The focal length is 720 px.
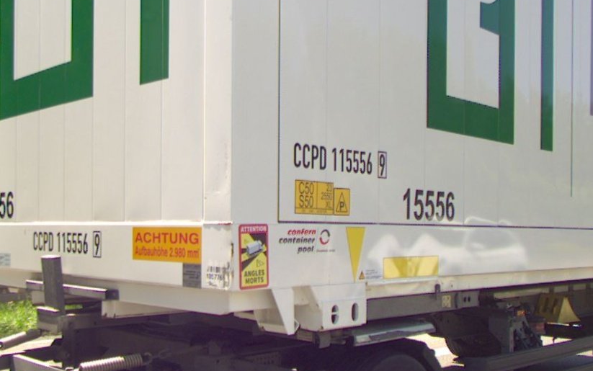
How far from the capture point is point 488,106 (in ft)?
14.2

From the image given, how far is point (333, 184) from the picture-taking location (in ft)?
10.7

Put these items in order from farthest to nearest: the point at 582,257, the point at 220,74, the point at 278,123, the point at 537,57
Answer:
the point at 582,257
the point at 537,57
the point at 220,74
the point at 278,123

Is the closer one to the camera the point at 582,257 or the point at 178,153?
the point at 178,153

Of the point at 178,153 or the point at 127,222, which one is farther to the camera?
the point at 127,222

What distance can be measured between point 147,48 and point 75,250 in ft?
4.12

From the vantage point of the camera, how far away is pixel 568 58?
525cm

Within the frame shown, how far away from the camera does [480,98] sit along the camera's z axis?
14.2 feet

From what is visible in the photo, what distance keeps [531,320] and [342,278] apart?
255 centimetres

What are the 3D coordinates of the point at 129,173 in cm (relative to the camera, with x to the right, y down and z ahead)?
(-89, -7, 375)

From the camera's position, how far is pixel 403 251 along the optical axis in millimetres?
3669

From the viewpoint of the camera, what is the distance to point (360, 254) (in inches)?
134

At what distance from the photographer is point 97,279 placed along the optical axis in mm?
3778

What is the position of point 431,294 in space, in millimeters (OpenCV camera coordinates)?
(717, 570, 3983)

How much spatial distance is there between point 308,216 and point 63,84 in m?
1.97

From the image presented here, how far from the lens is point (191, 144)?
341 cm

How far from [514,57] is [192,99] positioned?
7.12 ft

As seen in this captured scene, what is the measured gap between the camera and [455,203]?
12.9 ft

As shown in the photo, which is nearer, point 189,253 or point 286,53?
point 286,53

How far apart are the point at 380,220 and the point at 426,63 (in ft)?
2.96

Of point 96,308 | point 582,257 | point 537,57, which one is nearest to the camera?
point 96,308

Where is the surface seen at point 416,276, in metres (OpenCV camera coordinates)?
(0.60, 0.45, 3.75)

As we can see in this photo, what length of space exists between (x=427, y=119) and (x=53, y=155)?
7.27 feet
